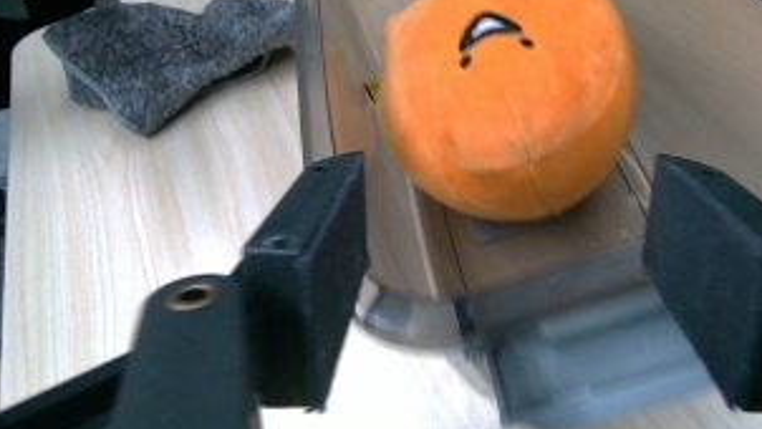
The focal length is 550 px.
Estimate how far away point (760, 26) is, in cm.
18.8
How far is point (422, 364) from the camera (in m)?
0.252
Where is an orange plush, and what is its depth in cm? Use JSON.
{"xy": [508, 94], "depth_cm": 21.0}
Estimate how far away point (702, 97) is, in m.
0.238
